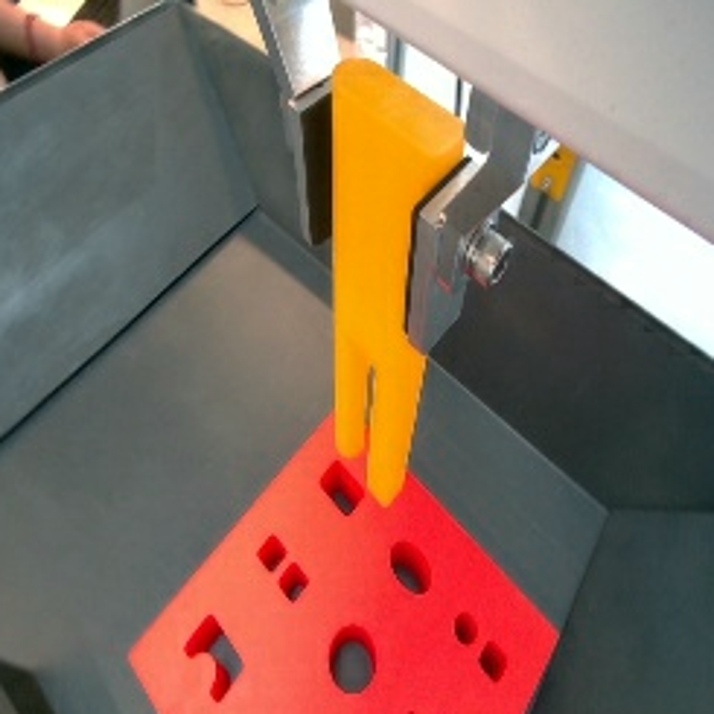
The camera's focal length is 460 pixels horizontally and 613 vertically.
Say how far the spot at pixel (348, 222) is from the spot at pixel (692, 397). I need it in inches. They're about 13.3 inches apart.
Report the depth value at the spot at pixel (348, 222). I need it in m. That's 0.148 meters.
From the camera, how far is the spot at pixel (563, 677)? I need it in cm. 36.3 centimeters from the camera.
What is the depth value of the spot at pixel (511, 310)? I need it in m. The depth is 0.426 meters.
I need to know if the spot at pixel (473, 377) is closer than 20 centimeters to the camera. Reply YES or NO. NO
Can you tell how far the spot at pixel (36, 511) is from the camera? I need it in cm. Looks like 42.4 centimeters.
